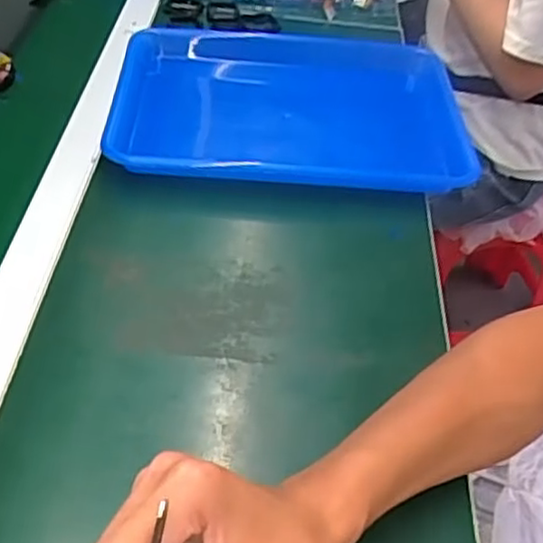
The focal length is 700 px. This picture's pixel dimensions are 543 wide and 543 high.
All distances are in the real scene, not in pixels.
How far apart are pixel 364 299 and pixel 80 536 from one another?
0.865 ft

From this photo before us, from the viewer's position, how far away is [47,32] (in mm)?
944

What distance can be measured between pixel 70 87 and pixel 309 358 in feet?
2.469

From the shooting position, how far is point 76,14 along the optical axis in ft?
3.028

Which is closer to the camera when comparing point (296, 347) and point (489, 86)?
point (296, 347)

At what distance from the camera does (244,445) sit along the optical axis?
0.429 m

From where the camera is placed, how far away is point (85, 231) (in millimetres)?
545

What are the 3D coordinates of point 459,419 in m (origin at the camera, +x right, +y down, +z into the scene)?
(0.105, 0.083, 0.395)

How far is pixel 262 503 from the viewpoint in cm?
30.6

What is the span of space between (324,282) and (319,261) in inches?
1.08

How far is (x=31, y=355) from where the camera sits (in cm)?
45.2

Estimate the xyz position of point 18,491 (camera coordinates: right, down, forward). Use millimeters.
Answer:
(-147, 128, 389)

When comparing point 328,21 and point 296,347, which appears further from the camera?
point 328,21

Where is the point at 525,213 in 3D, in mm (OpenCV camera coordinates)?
(395, -90, 1132)

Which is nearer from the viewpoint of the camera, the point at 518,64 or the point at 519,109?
the point at 518,64

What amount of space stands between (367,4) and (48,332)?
0.638 m

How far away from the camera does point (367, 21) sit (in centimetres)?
87.6

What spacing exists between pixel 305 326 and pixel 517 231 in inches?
28.81

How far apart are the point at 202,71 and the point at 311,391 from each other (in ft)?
1.421

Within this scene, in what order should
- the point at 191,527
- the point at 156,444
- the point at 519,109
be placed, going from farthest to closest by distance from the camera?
1. the point at 519,109
2. the point at 156,444
3. the point at 191,527

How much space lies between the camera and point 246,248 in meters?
0.562

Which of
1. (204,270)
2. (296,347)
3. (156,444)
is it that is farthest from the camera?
(204,270)

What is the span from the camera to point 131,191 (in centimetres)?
60.6
